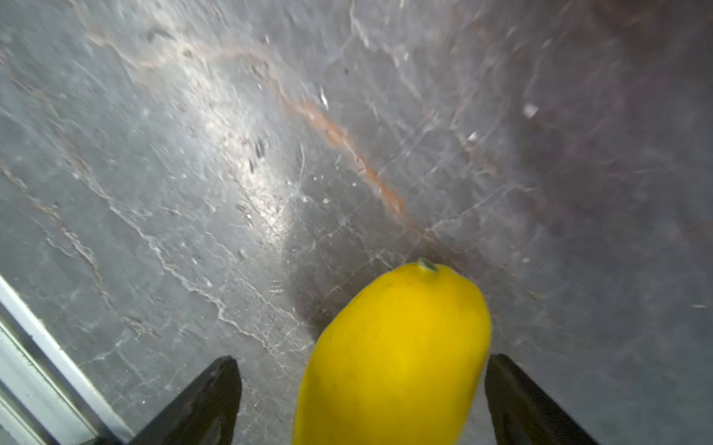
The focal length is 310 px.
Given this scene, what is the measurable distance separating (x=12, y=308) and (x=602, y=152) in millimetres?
249

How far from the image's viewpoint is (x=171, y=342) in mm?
141

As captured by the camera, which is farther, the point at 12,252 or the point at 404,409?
the point at 12,252

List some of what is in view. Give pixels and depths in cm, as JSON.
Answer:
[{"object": "loose yellow fruit", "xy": [395, 369], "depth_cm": 8.6}]

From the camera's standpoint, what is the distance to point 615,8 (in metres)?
0.092

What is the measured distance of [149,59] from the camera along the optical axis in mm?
103

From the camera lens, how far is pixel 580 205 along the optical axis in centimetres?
11.3

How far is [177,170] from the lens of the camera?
4.52 inches

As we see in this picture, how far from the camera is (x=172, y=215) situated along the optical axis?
12.1 centimetres

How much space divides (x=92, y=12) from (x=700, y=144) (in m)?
0.213

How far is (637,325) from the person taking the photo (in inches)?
5.09

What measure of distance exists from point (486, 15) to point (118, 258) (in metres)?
0.162

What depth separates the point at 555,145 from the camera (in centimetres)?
10.7

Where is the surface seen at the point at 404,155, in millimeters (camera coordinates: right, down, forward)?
(17, -23, 110)

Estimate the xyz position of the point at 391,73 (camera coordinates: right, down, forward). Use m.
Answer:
(0.012, -0.047, 0.101)

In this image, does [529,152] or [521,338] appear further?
[521,338]

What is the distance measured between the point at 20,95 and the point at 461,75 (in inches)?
6.10

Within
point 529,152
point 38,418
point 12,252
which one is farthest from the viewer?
point 38,418
